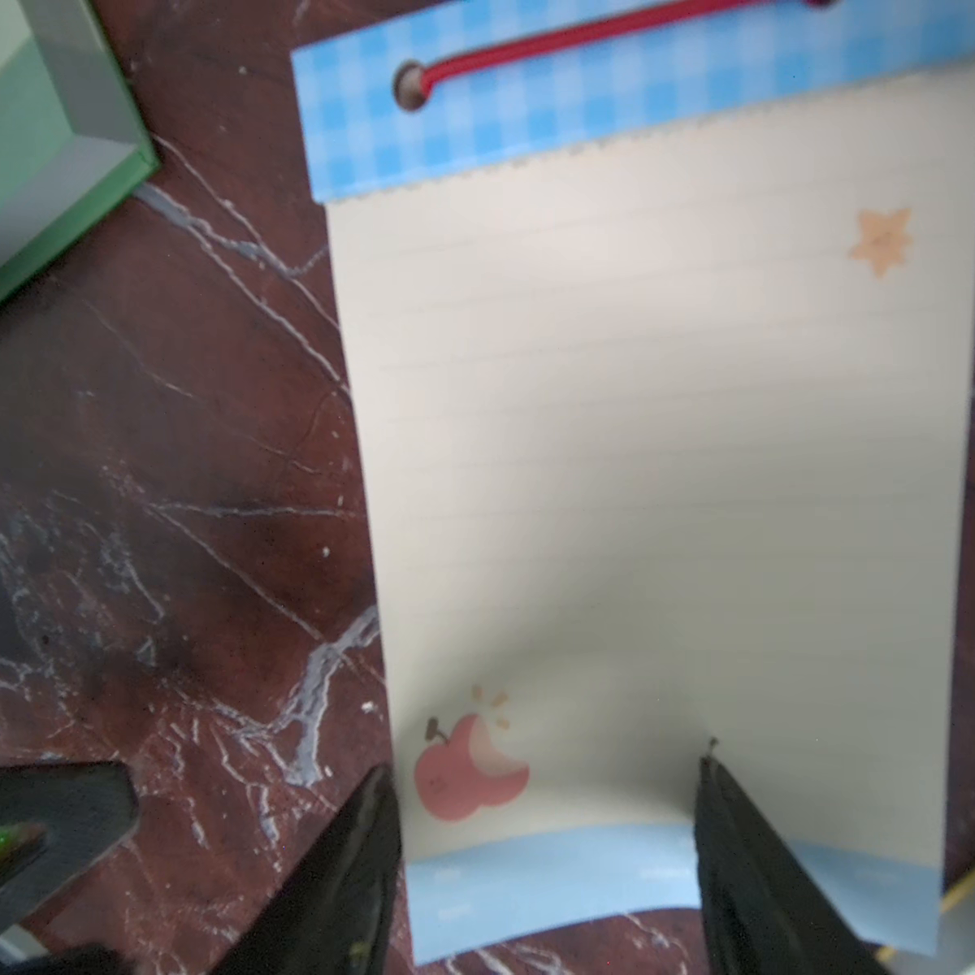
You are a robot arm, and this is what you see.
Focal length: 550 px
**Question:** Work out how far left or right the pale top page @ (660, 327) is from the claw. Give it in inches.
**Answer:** Approximately 0.6 in right.

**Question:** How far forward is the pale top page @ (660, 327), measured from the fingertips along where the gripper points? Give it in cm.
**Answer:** I'd say 1.8 cm.

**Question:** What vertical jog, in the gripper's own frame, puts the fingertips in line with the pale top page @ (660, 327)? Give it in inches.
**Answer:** Go 2.8 in up.

